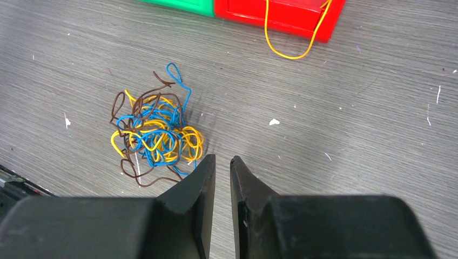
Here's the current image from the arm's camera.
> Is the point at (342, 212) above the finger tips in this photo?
no
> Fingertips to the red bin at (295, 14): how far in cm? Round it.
16
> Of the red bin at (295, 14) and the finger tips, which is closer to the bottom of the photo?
the finger tips
